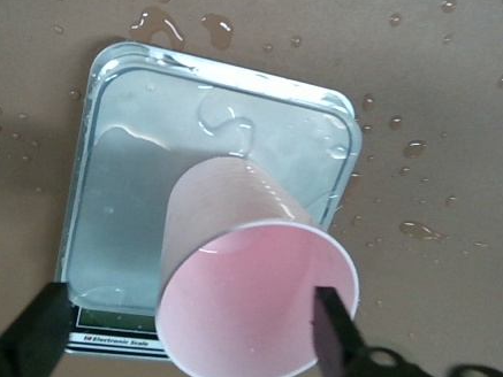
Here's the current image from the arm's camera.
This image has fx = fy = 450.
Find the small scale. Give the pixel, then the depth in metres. 135,198, 0.230 m
